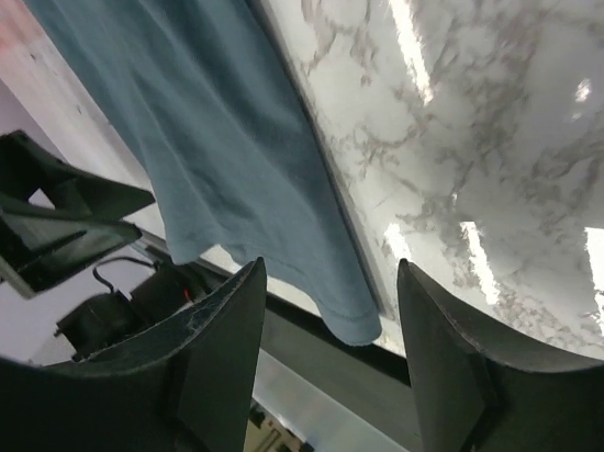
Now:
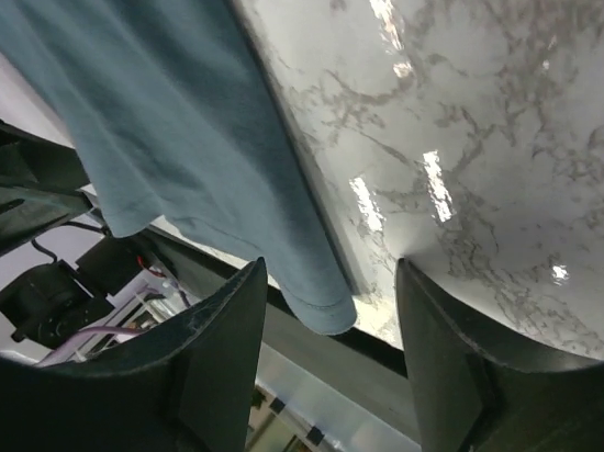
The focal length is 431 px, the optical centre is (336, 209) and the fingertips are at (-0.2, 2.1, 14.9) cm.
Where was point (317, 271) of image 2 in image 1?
[348, 285]
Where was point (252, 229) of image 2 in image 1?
[294, 253]
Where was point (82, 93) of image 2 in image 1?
[170, 141]
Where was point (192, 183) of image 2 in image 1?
[247, 214]
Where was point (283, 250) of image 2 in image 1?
[321, 267]
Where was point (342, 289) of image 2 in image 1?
[369, 304]
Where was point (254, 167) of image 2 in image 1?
[301, 196]
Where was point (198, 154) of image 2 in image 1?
[254, 189]
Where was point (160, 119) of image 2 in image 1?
[229, 161]
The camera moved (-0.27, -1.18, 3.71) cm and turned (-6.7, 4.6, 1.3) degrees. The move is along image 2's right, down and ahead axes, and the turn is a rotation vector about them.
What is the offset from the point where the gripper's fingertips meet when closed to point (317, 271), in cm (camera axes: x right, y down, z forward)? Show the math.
In image 1: (348, 285)
Lens distortion: small
Without the rotation = (348, 285) rotated by (6.7, -4.6, -1.3) degrees = (315, 234)
Parallax in y = 234 − 271 = -37 px
Pixels from centre = 234 − 209 = 25 px
Depth = (focal length × move down − pixels from centre × move ahead) / parallax = (431 × (-1.18) − 25 × 3.71) / (-37) = (-508.58 − 92.75) / (-37) = -601.33 / (-37) = 16.3 cm
Right of the camera = (x − centre x) × depth / focal length = (317 − 336) × 16.3 / 431 = -0.7 cm
Down from the camera = (y − centre y) × depth / focal length = (271 − 209) × 16.3 / 431 = 2.3 cm
From the fingertips = (right, down, depth) − fingertips = (-0.7, 2.3, 16.3) − (-0.2, 2.1, 14.9) = (-0.5, 0.2, 1.4) cm
Is that point where the fingertips would close? maybe
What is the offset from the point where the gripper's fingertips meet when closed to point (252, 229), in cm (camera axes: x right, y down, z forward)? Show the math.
In image 1: (294, 253)
Lens distortion: small
Without the rotation = (294, 253) rotated by (6.7, -4.6, -1.3) degrees = (259, 204)
Parallax in y = 204 − 229 = -25 px
Pixels from centre = 204 − 209 = -5 px
Depth = (focal length × move down − pixels from centre × move ahead) / parallax = (431 × (-1.18) − (-5) × 3.71) / (-25) = (-508.58 − (-18.55)) / (-25) = -490.03 / (-25) = 19.6 cm
Right of the camera = (x − centre x) × depth / focal length = (252 − 336) × 19.6 / 431 = -3.8 cm
Down from the camera = (y − centre y) × depth / focal length = (229 − 209) × 19.6 / 431 = 0.9 cm
From the fingertips = (right, down, depth) − fingertips = (-3.8, 0.9, 19.6) − (-0.2, 2.1, 14.9) = (-3.6, -1.2, 4.7) cm
Is that point where the fingertips would close? no
